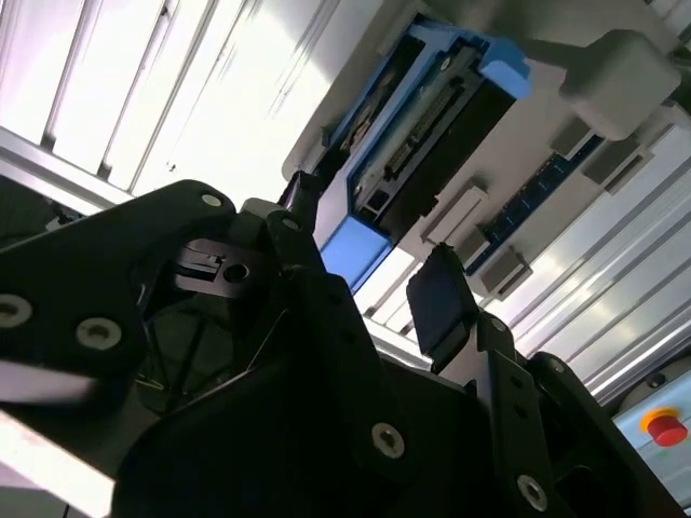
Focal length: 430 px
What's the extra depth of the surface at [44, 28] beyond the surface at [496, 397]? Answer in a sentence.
Seen from the camera, the surface at [44, 28] lies further off than the surface at [496, 397] by about 7 in.
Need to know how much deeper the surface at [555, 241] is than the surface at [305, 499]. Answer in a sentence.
Behind the surface at [305, 499], at a greater camera distance, sits the surface at [555, 241], by 11 in.
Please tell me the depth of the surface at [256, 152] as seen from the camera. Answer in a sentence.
The photo places the surface at [256, 152] at a depth of 12 in.
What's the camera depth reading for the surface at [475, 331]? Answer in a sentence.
Along the camera's viewing axis, the surface at [475, 331] is 5 in out.
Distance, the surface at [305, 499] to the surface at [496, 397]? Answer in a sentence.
A string stretched from the surface at [305, 499] to the surface at [496, 397] would measure 2 in.
